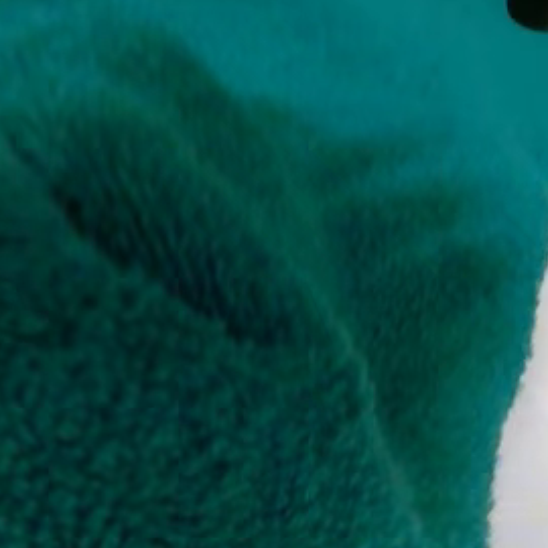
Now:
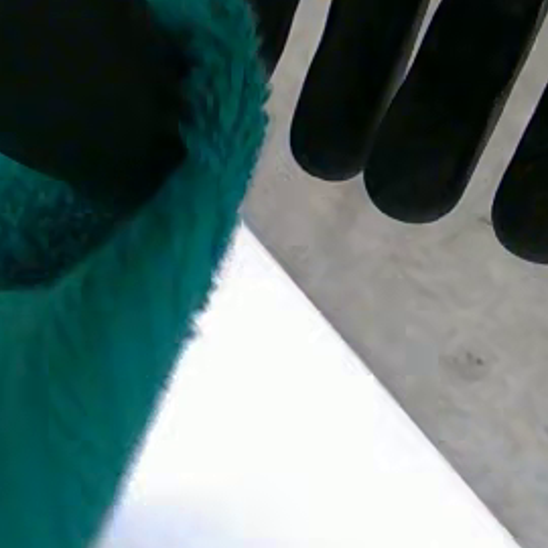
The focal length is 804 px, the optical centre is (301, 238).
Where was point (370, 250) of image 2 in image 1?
out of view
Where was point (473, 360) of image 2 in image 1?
out of view
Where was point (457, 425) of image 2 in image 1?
out of view
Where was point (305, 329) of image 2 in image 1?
out of view
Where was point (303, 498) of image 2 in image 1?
out of view
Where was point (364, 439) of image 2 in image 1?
out of view
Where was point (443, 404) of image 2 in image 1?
out of view
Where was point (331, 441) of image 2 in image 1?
out of view
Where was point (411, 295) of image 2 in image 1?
out of view
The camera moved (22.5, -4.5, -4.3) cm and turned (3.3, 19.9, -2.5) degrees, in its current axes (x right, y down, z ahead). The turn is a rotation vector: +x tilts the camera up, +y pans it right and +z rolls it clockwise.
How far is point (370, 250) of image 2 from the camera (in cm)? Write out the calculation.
In image 1: out of view, so can't triangulate
Depth ~ 71.6 cm
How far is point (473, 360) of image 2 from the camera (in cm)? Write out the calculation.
In image 1: out of view, so can't triangulate
Depth ~ 67.4 cm
